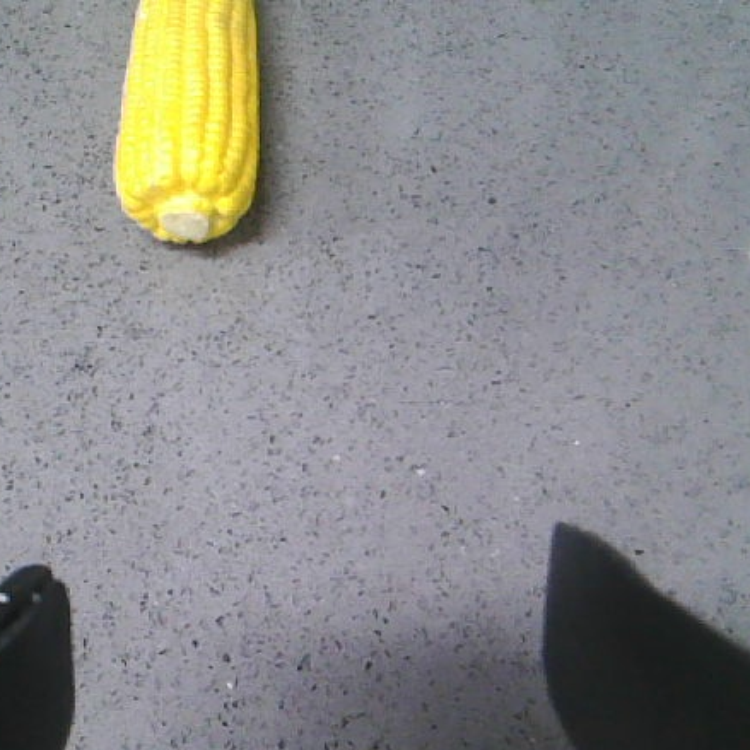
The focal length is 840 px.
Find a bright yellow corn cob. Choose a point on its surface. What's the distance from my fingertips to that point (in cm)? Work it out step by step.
Where the fingertips would meet: at (318, 621), depth ≈ 11.7 cm
Bright yellow corn cob: at (190, 132), depth ≈ 29.2 cm
Forward = object depth − fingertip depth = 29.2 − 11.7 = 17.5 cm
Right of the fingertips ≈ -4.0 cm
Down from the fingertips ≈ -12.1 cm
Distance = √(forward² + right² + down²) = √(17.5² + (-4.0)² + (-12.1)²) = 21.6 cm
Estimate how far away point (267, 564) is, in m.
0.263
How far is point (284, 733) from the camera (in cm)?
24.0
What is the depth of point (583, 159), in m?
0.344
